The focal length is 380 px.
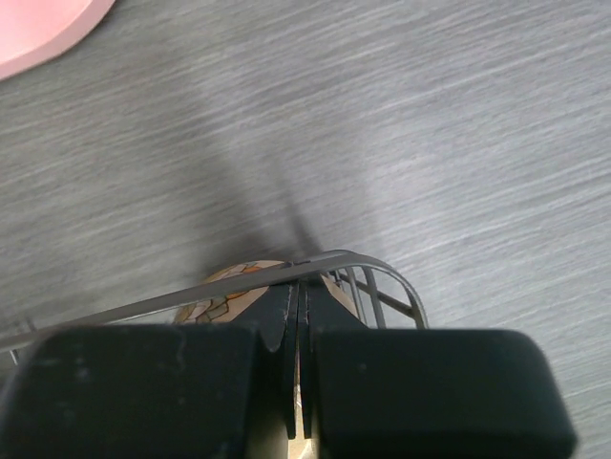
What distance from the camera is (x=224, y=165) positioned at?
218mm

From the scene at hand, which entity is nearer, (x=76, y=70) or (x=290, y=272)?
(x=290, y=272)

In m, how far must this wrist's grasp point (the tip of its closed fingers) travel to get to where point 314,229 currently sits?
0.080

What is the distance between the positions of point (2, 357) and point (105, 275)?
21.5 centimetres

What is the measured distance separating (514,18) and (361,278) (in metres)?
0.176

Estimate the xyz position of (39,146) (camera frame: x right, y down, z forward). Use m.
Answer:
(-0.152, -0.047, 0.211)

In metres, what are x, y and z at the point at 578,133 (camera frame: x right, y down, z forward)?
(0.166, -0.058, 0.226)

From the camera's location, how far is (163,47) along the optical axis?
206 mm

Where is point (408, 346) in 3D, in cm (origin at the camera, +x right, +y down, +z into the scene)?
(0.9, 1.1, 3.4)

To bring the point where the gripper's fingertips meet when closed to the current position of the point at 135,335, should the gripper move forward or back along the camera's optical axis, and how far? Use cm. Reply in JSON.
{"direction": "back", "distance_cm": 11.5}

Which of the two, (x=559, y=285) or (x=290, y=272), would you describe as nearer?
(x=290, y=272)

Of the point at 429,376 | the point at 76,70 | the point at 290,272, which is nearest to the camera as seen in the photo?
the point at 429,376

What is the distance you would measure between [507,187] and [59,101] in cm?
26.7

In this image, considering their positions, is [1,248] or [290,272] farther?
[1,248]

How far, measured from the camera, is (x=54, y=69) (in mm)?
205

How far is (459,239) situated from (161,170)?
185mm

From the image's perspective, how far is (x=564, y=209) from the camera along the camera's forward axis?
0.765 ft

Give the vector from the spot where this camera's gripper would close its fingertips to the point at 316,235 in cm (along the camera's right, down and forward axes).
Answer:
(0.9, -1.4, 7.8)

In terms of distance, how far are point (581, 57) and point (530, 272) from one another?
13.2 centimetres

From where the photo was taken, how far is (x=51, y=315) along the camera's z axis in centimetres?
22.7

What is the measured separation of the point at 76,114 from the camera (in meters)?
0.209

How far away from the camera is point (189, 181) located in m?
0.218

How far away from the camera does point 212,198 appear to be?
0.221m

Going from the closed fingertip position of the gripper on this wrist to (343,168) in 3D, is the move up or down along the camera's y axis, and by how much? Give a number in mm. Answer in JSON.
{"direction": "up", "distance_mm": 54}

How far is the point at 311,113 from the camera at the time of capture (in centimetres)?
21.6

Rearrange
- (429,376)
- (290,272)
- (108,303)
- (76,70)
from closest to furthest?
1. (429,376)
2. (290,272)
3. (76,70)
4. (108,303)

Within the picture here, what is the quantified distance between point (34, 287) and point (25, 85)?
0.382 ft
